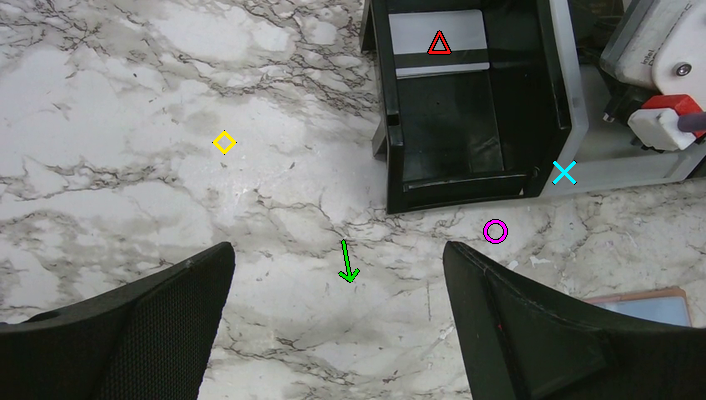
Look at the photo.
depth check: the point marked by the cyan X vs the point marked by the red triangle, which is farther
point marked by the red triangle
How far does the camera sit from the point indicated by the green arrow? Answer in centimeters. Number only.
29.1
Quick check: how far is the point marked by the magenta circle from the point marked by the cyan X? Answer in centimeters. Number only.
7.0
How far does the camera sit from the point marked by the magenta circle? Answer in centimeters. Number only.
30.2
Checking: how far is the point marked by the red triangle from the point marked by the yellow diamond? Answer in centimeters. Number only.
19.7
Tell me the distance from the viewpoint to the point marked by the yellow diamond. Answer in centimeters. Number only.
29.4
